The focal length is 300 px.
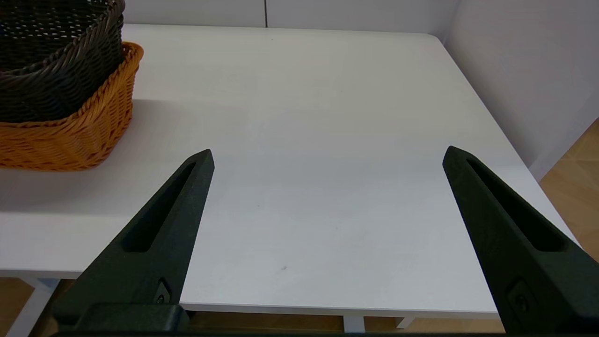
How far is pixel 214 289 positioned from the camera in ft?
0.858

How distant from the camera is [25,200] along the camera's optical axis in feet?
1.083

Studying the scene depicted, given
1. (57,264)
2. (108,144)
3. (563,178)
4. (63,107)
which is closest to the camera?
(57,264)

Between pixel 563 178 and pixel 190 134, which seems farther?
pixel 563 178

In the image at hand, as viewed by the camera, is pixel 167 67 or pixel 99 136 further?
pixel 167 67

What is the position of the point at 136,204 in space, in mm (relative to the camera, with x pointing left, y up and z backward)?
(179, -37, -328)

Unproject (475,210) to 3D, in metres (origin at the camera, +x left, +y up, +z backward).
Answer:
(-0.060, -0.014, -0.102)

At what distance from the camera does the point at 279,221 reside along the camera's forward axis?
1.033 feet

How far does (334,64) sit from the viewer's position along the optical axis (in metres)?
0.574

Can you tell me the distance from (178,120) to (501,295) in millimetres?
437

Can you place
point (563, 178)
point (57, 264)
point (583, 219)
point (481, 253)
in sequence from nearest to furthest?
1. point (481, 253)
2. point (57, 264)
3. point (583, 219)
4. point (563, 178)

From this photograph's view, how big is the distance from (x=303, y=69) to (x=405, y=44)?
0.831 feet

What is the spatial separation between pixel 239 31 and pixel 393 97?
39.5 centimetres

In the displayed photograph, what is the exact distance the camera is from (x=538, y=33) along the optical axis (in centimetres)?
42.2

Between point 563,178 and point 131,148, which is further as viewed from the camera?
point 563,178

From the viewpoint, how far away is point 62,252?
0.936 ft

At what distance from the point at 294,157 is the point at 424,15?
0.494 metres

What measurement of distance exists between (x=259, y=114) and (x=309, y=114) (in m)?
0.074

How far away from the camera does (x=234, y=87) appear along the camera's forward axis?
50.7cm

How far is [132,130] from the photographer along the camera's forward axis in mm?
420

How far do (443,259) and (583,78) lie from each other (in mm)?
288

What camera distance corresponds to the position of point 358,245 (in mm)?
295

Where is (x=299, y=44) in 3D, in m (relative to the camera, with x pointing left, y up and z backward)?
(0.001, 0.266, -0.635)
